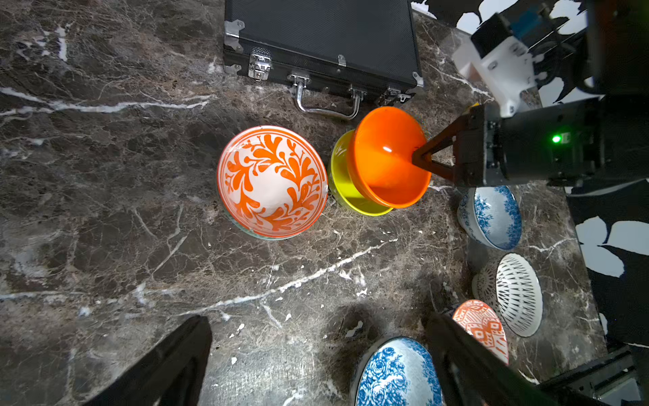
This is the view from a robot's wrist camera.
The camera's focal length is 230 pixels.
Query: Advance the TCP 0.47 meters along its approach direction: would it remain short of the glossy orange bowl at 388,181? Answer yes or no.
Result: No.
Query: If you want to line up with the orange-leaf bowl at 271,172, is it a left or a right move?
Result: left
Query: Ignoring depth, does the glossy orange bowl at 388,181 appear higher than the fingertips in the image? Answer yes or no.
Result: Yes.
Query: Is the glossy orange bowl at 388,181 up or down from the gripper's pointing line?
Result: down
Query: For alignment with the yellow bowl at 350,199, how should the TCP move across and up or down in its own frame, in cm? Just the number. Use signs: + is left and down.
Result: [-4.1, 4.9]
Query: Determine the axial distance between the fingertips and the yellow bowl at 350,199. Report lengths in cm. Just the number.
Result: 20.2
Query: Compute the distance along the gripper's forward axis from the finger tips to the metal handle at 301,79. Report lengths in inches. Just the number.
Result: 11.4
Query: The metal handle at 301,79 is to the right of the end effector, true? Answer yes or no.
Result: No.
